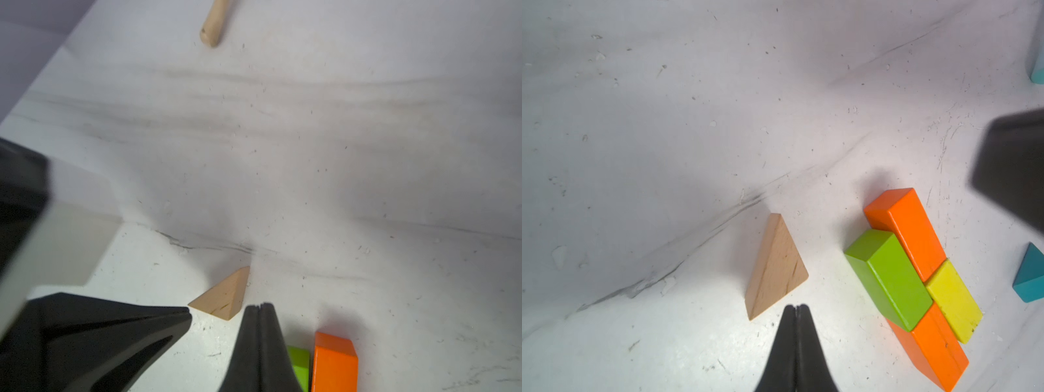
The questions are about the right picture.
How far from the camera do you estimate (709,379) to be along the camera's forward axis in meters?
0.14

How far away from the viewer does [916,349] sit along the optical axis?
157 millimetres

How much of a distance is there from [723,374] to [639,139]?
0.15 meters

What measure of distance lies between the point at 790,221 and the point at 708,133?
7.9 cm

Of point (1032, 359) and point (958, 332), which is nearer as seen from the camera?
point (958, 332)

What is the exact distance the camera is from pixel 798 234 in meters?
0.16

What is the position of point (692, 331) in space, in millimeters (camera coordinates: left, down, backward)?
(56, 78, -142)

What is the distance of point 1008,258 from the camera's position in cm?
22.5

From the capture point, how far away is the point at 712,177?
148 mm

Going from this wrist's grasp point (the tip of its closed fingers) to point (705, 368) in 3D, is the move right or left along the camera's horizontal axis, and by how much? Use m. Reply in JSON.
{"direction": "left", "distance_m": 0.055}

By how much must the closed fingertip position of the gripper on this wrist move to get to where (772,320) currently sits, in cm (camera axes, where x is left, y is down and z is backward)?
(1.4, 3.1, -5.9)

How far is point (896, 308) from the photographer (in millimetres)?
147

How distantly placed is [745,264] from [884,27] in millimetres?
222

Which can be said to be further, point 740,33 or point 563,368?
point 740,33

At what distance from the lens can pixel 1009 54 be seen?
0.786 feet

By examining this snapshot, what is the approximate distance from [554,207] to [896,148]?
237mm

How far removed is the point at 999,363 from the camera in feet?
0.70

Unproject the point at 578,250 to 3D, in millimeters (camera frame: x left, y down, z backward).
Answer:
(111, 28, -129)

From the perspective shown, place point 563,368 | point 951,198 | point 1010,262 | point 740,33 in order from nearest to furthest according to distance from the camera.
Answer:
point 563,368 → point 740,33 → point 951,198 → point 1010,262

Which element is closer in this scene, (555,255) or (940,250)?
(555,255)

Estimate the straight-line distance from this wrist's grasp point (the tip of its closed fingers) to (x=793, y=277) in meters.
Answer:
0.03

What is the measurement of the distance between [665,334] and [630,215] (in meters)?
0.07

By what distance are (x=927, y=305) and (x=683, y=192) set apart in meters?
0.18

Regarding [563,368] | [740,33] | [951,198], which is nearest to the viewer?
[563,368]

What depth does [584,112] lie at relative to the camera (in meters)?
0.13

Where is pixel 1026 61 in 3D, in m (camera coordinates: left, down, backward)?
(-0.300, -0.155, -0.248)

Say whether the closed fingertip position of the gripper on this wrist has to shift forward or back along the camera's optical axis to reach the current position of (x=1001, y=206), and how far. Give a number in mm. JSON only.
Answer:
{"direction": "back", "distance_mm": 41}
